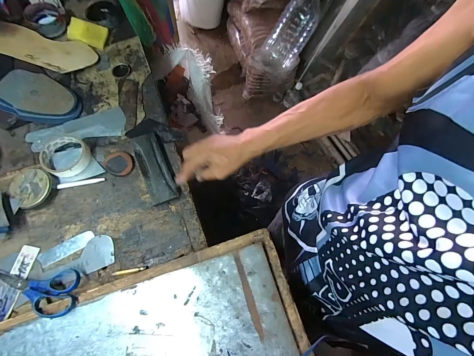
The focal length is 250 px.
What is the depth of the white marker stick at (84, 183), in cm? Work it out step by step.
Edges: (56, 187), (105, 179)
Physical size ≈ 9.7 cm
Size in the image = √((105 - 56)² + (187 - 179)²) = 50 px
Distance = focal length · physical size / size in the image = 250 · 9.7 / 50 = 48.5 cm
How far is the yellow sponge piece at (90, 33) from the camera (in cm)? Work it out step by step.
Edges: (67, 27), (106, 39)
Physical size ≈ 10.3 cm
Size in the image = √((106 - 67)² + (39 - 27)²) = 41 px
Distance = focal length · physical size / size in the image = 250 · 10.3 / 41 = 62.8 cm
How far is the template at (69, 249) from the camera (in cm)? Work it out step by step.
Edges: (39, 262), (94, 234)
Physical size ≈ 11.1 cm
Size in the image = √((94 - 39)² + (262 - 234)²) = 62 px
Distance = focal length · physical size / size in the image = 250 · 11.1 / 62 = 44.8 cm
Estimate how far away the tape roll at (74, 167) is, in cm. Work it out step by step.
Edges: (38, 156), (91, 156)
Physical size ≈ 10.5 cm
Size in the image = 91 - 38 = 53 px
Distance = focal length · physical size / size in the image = 250 · 10.5 / 53 = 49.5 cm
